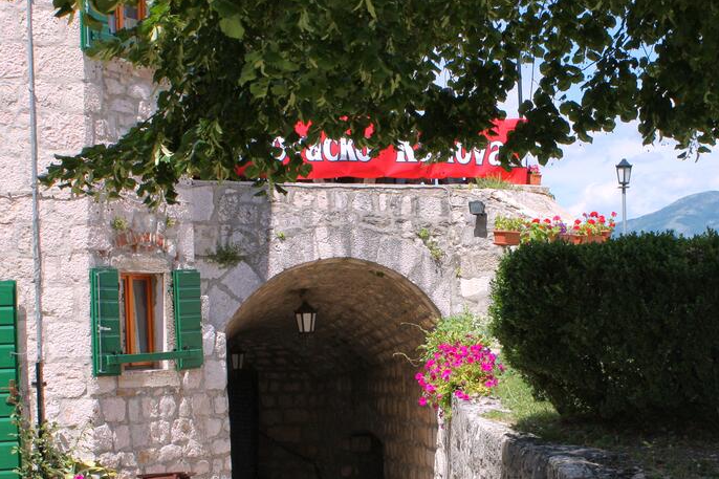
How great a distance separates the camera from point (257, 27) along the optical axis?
19.1ft

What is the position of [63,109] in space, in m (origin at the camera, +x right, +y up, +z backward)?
(-2.64, 1.15, -10.89)

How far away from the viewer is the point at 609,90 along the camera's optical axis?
21.8ft

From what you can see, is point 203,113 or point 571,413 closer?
point 203,113

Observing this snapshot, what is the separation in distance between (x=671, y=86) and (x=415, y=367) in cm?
763

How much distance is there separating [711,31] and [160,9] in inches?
113

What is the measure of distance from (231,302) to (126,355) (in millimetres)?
1313

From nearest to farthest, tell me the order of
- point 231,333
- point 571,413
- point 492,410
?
point 571,413 < point 492,410 < point 231,333

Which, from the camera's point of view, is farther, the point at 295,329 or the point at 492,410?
the point at 295,329

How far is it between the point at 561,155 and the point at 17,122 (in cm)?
594

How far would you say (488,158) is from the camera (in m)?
14.1

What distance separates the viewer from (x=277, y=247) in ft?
39.8

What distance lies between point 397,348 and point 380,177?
2.05m

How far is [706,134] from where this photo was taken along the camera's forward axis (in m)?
6.84

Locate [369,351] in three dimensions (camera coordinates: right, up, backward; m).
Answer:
(0.13, -1.44, -15.21)

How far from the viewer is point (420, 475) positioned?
13.4 metres

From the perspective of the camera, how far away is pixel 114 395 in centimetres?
1113

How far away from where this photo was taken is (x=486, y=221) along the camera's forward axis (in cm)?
1273

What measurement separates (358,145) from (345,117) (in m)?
0.84

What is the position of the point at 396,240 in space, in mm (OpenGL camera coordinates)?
(396, -13, -12560)

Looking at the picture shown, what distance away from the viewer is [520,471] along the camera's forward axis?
858 centimetres

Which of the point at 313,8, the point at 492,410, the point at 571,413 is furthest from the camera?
the point at 492,410

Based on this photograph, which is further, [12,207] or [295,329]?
[295,329]
